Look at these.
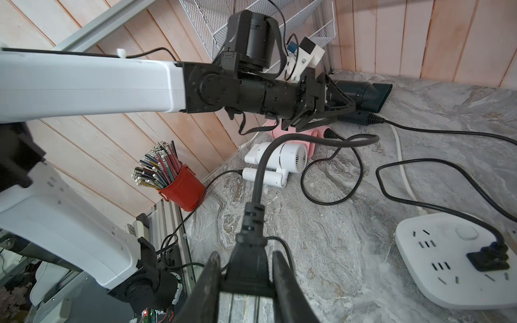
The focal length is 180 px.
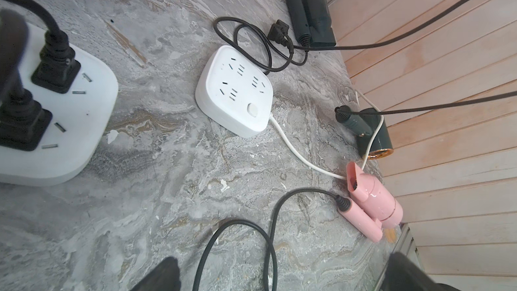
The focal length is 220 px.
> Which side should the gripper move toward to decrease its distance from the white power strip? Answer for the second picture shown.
left
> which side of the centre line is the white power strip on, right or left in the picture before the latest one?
right
